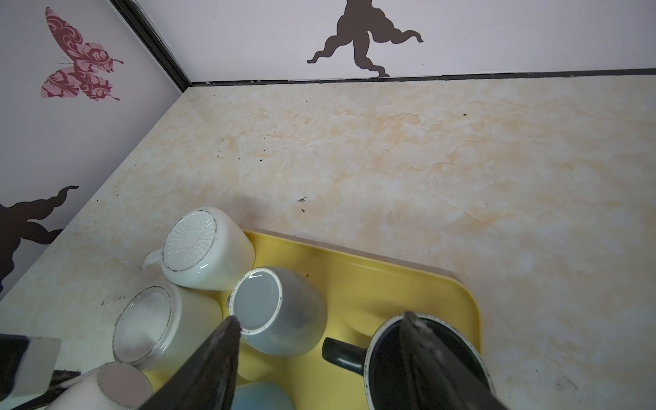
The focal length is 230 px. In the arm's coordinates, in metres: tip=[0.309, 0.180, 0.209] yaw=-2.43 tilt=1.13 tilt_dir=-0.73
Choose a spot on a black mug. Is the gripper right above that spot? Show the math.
Black mug: pixel (377, 362)
Spot straight below the gripper: (357, 354)
Gap right in the picture ≈ 0.015 m
Gap up in the picture ≈ -0.005 m
Picture right, in the arm's axes = (cos(yaw), sin(yaw)) = (cos(-2.43), sin(-2.43)) = (-0.757, -0.653)
Picture up, in the arm's axes = (-sin(yaw), cos(yaw)) = (0.653, -0.757)
Move = gap right × picture right + gap up × picture up = 0.015 × (-0.757, -0.653) + (-0.005) × (0.653, -0.757) = (-0.015, -0.006) m
New position = tip + move = (0.309, 0.180) + (-0.015, -0.006) = (0.294, 0.174) m
Distance to move = √((-0.015)² + (-0.006)²) = 0.016 m
Lined up (within 0.02 m)? 0.016 < 0.02, so yes
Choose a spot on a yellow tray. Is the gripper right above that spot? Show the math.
Yellow tray: pixel (370, 289)
Spot straight below the gripper: (357, 354)
Gap right in the picture ≈ 0.011 m
Gap up in the picture ≈ 0.069 m
Picture right, in the arm's axes = (cos(yaw), sin(yaw)) = (cos(-2.43), sin(-2.43)) = (-0.757, -0.653)
Picture up, in the arm's axes = (-sin(yaw), cos(yaw)) = (0.653, -0.757)
Move = gap right × picture right + gap up × picture up = 0.011 × (-0.757, -0.653) + 0.069 × (0.653, -0.757) = (0.037, -0.059) m
New position = tip + move = (0.309, 0.180) + (0.037, -0.059) = (0.346, 0.121) m
Distance to move = √(0.037² + (-0.059)²) = 0.070 m
Lined up (within 0.02 m)? 0.070 ≥ 0.02, so no
